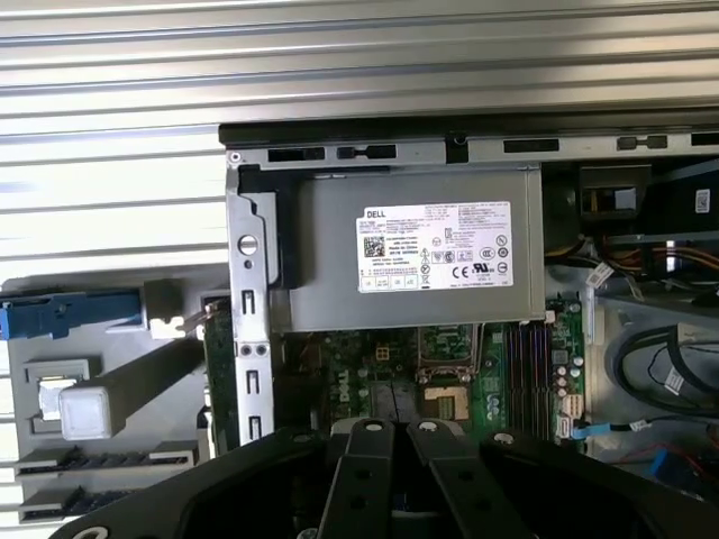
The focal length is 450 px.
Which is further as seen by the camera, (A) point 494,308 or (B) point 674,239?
(B) point 674,239

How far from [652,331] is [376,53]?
33.1 cm

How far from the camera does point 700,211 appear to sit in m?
0.237

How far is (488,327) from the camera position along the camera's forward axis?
369 mm

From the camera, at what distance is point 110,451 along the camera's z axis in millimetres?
375

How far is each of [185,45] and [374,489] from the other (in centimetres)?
39.4

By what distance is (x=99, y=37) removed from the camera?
0.366m

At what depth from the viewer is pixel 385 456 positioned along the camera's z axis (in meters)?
0.100

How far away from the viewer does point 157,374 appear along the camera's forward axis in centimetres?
31.5

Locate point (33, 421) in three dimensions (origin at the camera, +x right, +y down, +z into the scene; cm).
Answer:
(-27.3, 12.3, 36.7)

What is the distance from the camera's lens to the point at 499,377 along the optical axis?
1.220ft

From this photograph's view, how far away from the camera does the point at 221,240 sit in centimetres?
37.5

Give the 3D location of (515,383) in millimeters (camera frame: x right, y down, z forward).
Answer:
(129, 90, 367)

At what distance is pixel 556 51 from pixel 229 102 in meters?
0.277

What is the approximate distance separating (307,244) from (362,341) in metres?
0.164

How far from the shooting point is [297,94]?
369mm

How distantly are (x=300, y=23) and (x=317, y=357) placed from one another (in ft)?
0.910

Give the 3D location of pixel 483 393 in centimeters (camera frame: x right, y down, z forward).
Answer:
(10.4, 10.0, 37.2)

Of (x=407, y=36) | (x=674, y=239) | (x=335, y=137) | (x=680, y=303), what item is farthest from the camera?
(x=407, y=36)

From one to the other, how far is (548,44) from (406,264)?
272 millimetres

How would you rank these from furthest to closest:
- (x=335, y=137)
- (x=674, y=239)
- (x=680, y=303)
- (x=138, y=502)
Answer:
(x=680, y=303), (x=674, y=239), (x=335, y=137), (x=138, y=502)

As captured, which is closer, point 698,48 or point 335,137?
point 335,137
